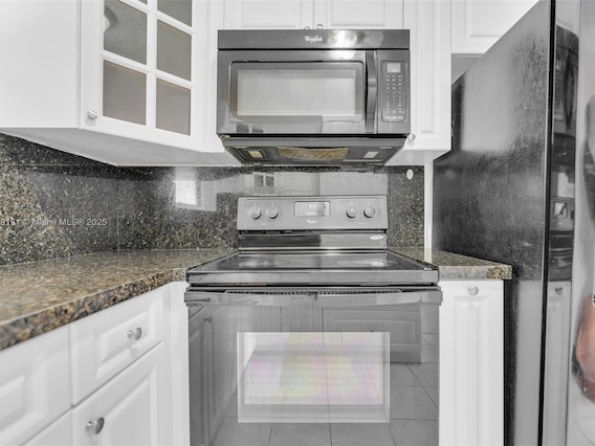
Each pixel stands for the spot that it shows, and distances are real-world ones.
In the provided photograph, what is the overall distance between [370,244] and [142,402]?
3.54 feet

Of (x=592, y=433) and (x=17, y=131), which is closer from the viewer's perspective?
(x=592, y=433)

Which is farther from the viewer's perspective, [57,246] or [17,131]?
[57,246]

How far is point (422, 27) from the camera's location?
1.35 m

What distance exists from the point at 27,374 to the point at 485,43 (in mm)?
1751

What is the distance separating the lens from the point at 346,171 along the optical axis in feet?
5.74

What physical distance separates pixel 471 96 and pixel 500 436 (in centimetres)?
122

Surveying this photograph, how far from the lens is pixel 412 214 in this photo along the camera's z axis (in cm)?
174

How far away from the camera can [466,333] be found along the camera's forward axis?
1.10m

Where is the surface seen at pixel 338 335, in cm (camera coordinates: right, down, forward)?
(13, 35, 104)

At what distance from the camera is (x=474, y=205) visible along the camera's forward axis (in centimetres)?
134

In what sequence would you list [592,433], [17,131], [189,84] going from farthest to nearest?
[189,84] → [17,131] → [592,433]

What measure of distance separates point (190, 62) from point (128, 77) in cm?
28

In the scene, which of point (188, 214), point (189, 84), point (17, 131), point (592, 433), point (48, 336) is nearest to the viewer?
point (48, 336)

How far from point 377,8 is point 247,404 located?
1525mm

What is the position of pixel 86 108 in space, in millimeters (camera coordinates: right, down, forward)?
(-621, -338, 1026)

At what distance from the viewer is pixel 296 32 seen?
4.17 feet

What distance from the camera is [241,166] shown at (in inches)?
69.1

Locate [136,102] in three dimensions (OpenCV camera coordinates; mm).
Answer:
(-546, -412, 1179)

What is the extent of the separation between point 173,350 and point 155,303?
182mm

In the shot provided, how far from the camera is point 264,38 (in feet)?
4.19

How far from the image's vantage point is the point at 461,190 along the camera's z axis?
1.44 metres

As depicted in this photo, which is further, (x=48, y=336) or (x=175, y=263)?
(x=175, y=263)
